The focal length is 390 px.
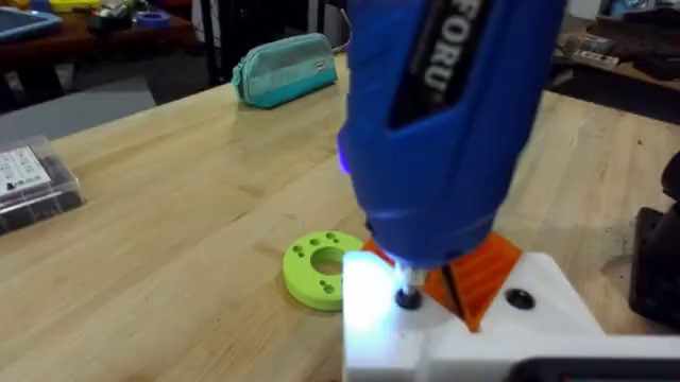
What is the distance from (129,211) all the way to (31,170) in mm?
112

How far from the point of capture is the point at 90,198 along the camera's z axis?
428 millimetres

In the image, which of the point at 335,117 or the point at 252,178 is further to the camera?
the point at 335,117

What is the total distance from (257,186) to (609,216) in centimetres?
43.2

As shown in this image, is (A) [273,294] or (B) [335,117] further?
(B) [335,117]

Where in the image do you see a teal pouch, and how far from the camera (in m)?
[284, 69], 0.640 m

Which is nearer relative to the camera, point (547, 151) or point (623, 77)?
point (547, 151)

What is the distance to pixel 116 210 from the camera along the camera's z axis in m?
0.42

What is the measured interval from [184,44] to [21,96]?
44.7 centimetres

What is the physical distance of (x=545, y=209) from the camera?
478 mm

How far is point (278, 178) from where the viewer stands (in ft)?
1.59

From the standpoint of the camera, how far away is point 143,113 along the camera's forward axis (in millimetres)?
590

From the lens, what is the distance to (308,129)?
23.21 inches

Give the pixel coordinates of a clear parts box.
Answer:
(31, 181)

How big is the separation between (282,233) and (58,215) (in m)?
0.23

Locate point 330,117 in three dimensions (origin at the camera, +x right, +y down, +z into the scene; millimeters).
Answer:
(-10, -126, 627)

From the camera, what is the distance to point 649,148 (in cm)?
62.7

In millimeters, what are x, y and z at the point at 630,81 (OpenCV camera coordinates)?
(836, -324, 1101)

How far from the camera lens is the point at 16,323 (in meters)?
0.31
